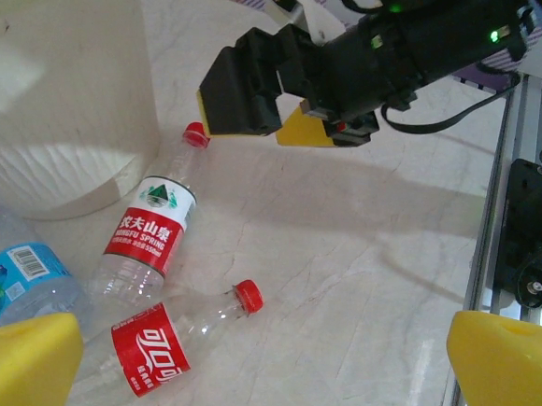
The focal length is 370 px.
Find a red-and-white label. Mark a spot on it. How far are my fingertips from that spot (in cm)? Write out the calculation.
Where the fingertips would meet: at (264, 332), depth ≈ 9.3 cm
Red-and-white label: at (147, 343), depth ≈ 28.6 cm
Ahead = object depth - fingertip depth = 28.6 - 9.3 = 19.3 cm
Right of the fingertips ≈ -9.0 cm
Down from the fingertips ≈ 8.3 cm
Straight-line distance = sqrt(ahead^2 + right^2 + down^2) = sqrt(19.3^2 + (-9.0)^2 + 8.3^2) = 22.9 cm
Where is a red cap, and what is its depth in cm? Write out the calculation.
Location: (249, 294)
Edge pixels: (242, 281), (257, 311)
Apparent size = sqrt((257 - 242)^2 + (311 - 281)^2) = 34 px
Actual size ≈ 3.0 cm
Depth = focal length * actual size / apparent size = 370 * 3.0 / 34 = 32.6 cm
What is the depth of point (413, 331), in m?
0.363
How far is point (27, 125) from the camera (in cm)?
28.4
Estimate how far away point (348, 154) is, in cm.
48.8
